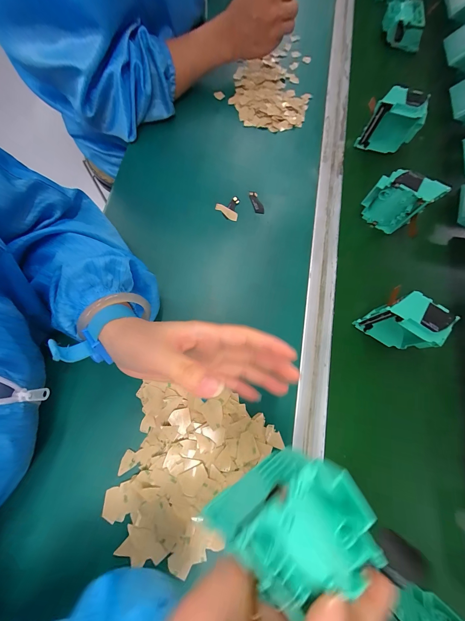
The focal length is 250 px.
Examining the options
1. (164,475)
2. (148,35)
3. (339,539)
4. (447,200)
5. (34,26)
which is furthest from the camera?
(447,200)

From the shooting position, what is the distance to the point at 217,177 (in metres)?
0.419

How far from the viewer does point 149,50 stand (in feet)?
1.141

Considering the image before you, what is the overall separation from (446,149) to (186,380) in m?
0.558

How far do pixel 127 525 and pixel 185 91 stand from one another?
64.0 centimetres

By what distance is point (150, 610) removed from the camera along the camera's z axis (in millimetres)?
164

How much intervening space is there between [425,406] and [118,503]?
406mm

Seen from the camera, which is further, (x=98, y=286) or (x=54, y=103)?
(x=54, y=103)

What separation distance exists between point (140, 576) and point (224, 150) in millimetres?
524

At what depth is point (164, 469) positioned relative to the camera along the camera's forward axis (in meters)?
0.265

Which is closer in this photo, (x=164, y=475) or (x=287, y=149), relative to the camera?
(x=164, y=475)

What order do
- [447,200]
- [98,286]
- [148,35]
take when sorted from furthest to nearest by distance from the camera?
1. [447,200]
2. [148,35]
3. [98,286]

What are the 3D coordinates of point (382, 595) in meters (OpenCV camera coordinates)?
(0.097, 0.185, 0.165)

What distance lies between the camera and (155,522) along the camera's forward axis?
0.260 m

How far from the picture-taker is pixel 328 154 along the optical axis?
0.414 m

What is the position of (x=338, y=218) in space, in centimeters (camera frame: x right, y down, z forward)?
(16.4, -14.3, 39.2)

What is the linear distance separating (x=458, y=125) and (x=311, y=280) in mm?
408

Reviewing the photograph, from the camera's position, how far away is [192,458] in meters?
0.268

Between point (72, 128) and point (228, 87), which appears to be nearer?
point (228, 87)

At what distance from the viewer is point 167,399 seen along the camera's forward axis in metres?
0.288

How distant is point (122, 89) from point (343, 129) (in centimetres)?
33.7

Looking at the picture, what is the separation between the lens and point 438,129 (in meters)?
0.451

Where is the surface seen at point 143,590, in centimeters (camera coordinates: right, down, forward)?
(-6.1, 19.4, 17.5)
